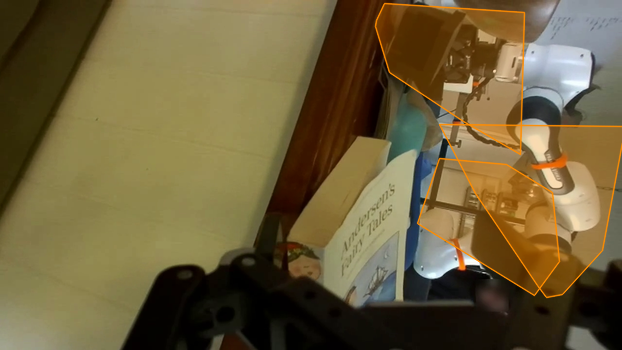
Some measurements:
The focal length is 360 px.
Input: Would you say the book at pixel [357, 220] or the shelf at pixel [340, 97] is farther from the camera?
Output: shelf
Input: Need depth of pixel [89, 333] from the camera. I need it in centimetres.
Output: 33.4
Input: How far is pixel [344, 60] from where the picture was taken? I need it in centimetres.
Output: 28.3
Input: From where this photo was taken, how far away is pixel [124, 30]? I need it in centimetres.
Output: 46.7
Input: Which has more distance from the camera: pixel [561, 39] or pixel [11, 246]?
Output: pixel [561, 39]
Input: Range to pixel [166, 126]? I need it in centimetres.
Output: 40.2
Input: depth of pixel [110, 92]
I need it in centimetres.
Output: 44.0
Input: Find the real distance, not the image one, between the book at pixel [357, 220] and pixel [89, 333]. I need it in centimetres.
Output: 28.6
